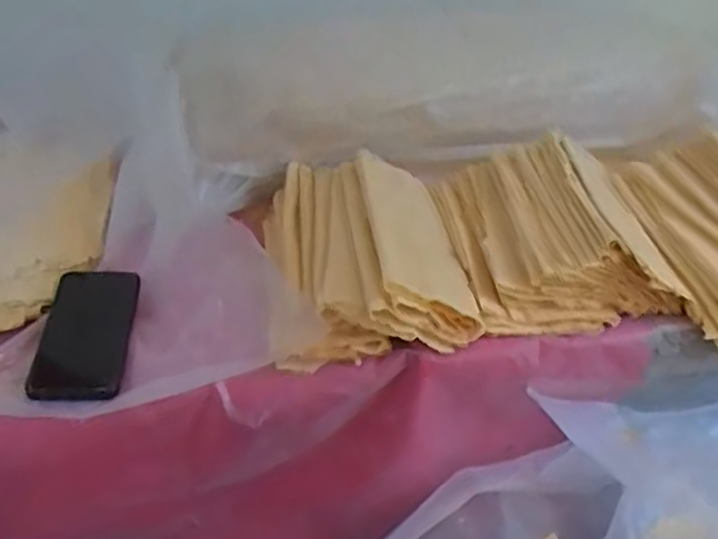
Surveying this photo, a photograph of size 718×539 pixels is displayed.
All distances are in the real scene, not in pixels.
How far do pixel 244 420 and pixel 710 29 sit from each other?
1114 millimetres

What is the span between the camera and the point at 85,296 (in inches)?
30.44

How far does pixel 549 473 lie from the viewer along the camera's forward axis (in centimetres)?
71.2

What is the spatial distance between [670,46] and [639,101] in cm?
8.6

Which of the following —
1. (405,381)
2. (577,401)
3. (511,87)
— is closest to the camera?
(405,381)

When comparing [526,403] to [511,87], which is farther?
[511,87]

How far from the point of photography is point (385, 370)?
653mm

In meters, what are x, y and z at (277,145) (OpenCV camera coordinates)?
(-0.103, -0.156, 0.890)

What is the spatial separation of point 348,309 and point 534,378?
7.57 inches

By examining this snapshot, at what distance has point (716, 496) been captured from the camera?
0.60 m

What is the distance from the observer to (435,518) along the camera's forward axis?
69.2cm

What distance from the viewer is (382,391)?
0.65 meters

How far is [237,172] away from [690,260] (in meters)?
0.52

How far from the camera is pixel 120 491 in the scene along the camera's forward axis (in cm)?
65.3

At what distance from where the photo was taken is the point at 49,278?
749 mm

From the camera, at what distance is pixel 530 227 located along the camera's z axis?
0.74 metres

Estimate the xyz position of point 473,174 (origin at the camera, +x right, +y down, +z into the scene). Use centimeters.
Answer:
(13.9, -11.5, 86.1)

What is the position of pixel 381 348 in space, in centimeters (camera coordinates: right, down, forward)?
(2.0, 7.2, 64.6)

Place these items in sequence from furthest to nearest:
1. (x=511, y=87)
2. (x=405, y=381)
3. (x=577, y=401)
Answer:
(x=511, y=87), (x=577, y=401), (x=405, y=381)

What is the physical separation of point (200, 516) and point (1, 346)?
0.25 meters

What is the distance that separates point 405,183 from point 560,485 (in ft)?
1.22

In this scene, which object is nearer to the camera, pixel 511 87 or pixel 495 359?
pixel 495 359

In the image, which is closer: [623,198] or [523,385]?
[523,385]
